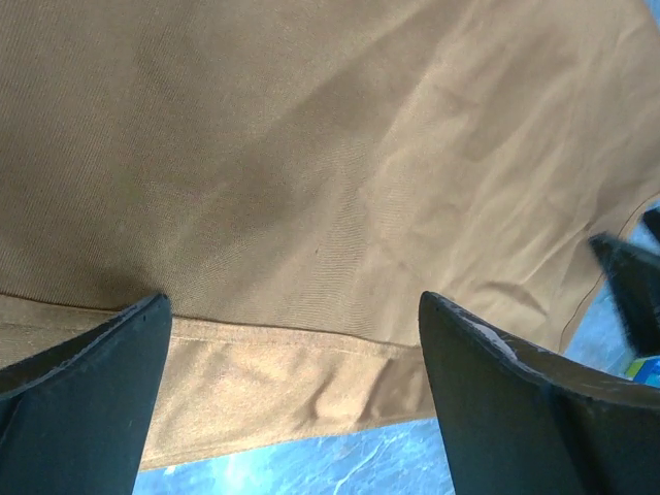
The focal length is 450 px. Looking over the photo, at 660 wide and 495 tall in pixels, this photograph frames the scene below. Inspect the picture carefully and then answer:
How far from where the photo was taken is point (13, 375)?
79 millimetres

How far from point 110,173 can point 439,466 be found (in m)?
0.324

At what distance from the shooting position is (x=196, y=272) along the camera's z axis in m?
0.151

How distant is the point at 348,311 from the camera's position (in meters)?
0.208

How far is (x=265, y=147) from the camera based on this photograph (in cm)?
14.9

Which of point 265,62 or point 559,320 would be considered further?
point 559,320

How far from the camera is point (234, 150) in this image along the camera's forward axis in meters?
0.142

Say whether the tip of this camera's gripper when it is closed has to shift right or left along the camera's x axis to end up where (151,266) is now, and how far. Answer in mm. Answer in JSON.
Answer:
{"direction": "left", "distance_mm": 45}

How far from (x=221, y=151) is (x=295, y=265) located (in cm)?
5.7

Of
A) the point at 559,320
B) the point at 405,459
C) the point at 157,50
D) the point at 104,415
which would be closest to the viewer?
the point at 104,415

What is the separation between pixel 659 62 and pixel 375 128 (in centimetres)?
23.1

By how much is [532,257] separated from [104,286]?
0.255 metres

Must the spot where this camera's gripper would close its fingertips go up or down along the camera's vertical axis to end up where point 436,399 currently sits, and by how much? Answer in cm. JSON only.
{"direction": "down", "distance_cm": 2.5}

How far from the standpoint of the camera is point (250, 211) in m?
0.155

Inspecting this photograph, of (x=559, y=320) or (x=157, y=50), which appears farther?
(x=559, y=320)

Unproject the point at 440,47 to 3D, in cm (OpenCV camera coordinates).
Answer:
(4.3, -7.8, 17.8)

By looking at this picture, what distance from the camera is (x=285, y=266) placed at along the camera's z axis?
0.174 metres

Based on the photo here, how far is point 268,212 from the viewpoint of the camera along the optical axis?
160 millimetres

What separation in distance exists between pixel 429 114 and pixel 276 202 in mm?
78

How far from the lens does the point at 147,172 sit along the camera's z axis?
128 millimetres

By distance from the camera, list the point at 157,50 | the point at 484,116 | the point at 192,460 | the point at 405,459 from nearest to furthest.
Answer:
the point at 157,50, the point at 192,460, the point at 484,116, the point at 405,459

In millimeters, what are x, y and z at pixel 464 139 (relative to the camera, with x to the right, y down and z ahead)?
(61, -49, 209)

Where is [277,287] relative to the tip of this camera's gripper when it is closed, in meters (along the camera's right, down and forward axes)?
(-0.008, -0.003, 0.027)

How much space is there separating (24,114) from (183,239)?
0.057 m

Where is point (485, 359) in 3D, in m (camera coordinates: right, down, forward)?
(0.033, 0.024, 0.098)

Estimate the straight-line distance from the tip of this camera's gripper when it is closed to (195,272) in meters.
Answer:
0.035

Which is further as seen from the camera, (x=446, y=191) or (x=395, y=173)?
(x=446, y=191)
